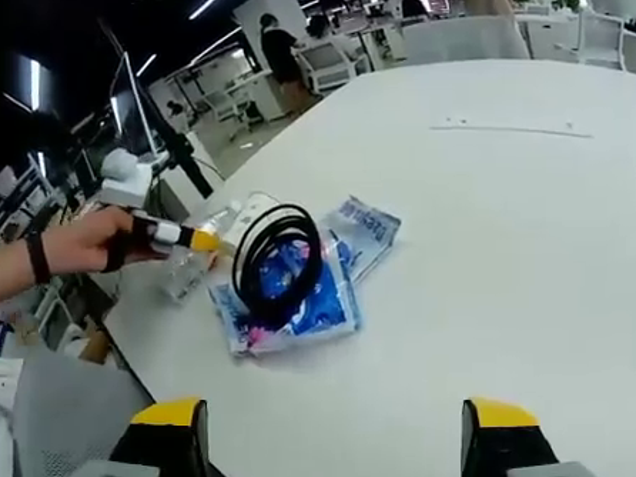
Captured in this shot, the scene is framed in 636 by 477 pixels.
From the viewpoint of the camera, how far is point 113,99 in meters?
0.604

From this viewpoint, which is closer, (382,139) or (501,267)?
(501,267)

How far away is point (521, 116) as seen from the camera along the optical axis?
0.414 meters

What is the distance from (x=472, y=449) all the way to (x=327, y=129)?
681 millimetres

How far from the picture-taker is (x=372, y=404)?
192mm

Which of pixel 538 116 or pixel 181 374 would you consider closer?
pixel 181 374

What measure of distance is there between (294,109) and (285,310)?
364.2 centimetres

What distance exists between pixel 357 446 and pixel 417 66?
44.35 inches

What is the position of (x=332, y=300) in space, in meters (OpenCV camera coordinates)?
(0.013, 0.055, 0.266)

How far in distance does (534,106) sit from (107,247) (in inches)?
28.75

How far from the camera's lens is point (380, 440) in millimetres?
169

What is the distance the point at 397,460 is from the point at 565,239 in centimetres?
24.6

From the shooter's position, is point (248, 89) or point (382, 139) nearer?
point (382, 139)

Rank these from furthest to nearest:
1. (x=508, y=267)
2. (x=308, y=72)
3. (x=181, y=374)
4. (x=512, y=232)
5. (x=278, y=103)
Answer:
(x=278, y=103) → (x=308, y=72) → (x=181, y=374) → (x=512, y=232) → (x=508, y=267)

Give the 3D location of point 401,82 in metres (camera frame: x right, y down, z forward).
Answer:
(0.242, -0.472, 0.791)

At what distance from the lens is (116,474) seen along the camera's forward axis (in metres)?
0.046

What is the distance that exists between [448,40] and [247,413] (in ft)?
4.093

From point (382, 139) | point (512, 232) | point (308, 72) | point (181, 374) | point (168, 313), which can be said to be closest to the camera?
point (512, 232)

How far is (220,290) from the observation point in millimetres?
330

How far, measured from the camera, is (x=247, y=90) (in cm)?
390.3

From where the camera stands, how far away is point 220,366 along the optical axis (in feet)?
0.905

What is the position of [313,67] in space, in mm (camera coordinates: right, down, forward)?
(-56, -1698, 2654)

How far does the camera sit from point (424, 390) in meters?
0.185
